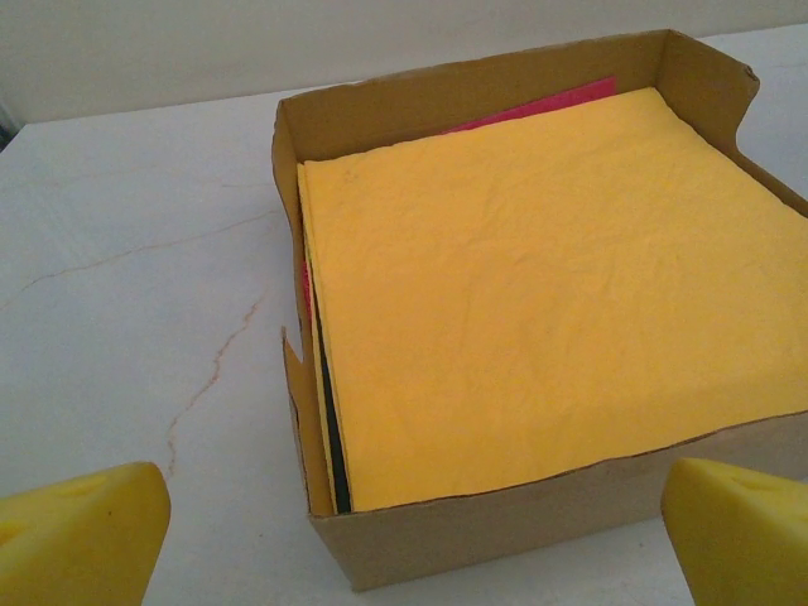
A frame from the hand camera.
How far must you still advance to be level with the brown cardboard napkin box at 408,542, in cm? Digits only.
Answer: 1.2
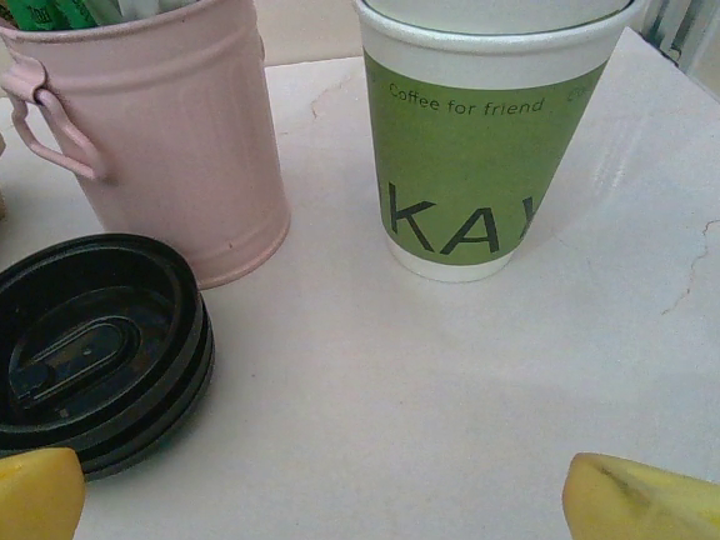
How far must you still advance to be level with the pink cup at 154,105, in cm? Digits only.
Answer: 10.4
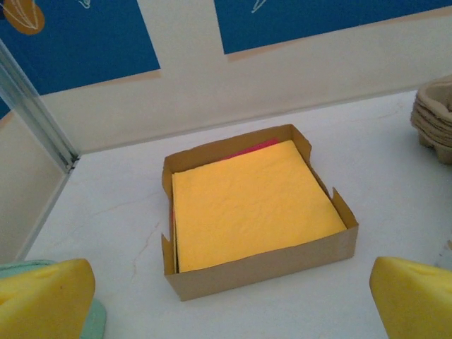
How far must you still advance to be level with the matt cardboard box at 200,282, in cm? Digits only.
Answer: 14.1
